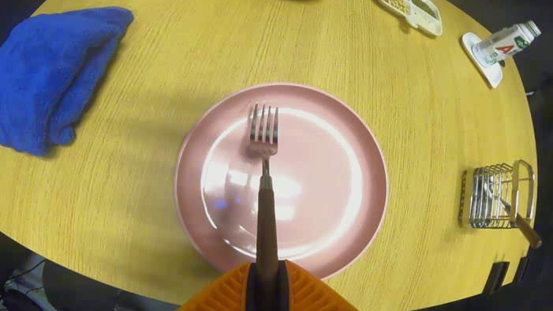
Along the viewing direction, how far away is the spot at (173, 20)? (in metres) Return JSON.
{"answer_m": 0.254}

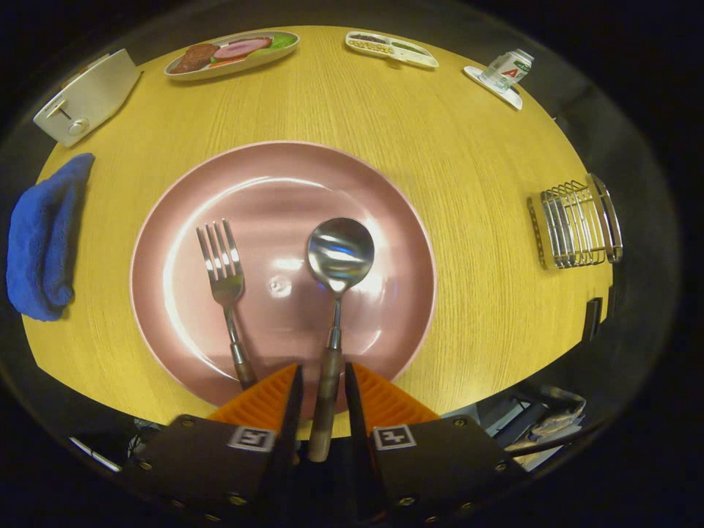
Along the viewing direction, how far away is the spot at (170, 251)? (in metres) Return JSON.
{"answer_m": 0.129}

